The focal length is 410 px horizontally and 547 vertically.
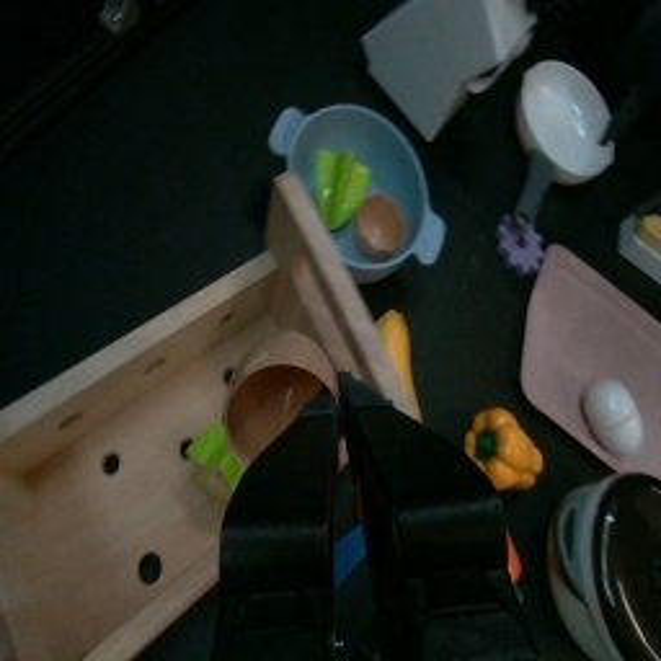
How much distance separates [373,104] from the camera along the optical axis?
0.487 meters

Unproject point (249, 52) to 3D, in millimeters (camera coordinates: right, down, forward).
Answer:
(-97, -247, 471)

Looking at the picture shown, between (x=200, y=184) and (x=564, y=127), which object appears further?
(x=564, y=127)

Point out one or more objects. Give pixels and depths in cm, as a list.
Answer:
- toolbox [114, 440]: 32.2 cm

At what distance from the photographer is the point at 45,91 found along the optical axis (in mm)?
397

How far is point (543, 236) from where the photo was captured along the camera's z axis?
49.4cm

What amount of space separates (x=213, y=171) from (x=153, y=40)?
0.146 metres

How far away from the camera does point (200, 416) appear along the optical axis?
0.342 metres

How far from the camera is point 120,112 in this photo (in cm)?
41.4

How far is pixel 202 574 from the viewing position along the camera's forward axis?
262 mm

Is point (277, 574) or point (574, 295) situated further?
point (574, 295)

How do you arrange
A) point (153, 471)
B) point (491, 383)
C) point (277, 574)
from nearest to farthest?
point (277, 574) → point (153, 471) → point (491, 383)

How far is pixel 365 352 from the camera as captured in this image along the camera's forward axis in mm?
240

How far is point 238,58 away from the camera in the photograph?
0.465 m

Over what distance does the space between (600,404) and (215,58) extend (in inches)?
19.93

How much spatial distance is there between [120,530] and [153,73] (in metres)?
0.351

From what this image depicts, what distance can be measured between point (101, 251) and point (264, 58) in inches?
9.91

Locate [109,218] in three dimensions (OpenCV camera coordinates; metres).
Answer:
(-0.210, -0.082, 0.380)
